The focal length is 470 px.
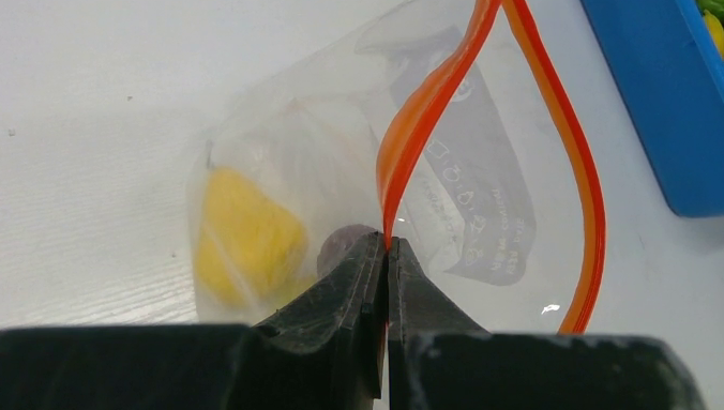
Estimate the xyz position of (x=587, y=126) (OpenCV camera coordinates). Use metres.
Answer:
(0.254, -0.088, 0.500)

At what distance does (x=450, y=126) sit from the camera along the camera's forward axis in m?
0.44

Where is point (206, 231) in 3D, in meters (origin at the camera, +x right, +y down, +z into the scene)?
(-0.112, 0.019, 0.348)

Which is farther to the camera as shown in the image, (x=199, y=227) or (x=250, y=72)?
(x=250, y=72)

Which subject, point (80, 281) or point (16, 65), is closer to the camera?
point (80, 281)

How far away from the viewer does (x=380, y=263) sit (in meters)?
0.12

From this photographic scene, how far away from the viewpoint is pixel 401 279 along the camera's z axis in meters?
0.10

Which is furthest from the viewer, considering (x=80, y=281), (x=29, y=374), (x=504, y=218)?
(x=504, y=218)

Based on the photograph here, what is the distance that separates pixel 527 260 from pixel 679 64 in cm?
25.9

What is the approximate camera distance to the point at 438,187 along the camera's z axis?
1.356 feet

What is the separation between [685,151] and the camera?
1.514 feet

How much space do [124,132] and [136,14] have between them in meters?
0.10

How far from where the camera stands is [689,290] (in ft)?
1.59

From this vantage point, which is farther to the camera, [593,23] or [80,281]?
[593,23]

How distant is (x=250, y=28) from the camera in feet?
1.34

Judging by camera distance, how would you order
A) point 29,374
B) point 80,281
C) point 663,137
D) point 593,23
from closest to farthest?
point 29,374
point 80,281
point 663,137
point 593,23

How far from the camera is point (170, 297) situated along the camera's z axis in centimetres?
33.4

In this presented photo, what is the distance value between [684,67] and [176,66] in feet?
1.57

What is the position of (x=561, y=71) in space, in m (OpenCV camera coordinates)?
(0.230, -0.154, 0.512)

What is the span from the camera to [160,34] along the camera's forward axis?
38.2 centimetres

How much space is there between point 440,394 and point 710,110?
0.53 meters

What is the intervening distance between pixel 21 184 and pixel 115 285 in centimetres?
9.0

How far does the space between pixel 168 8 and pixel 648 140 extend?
1.678 ft
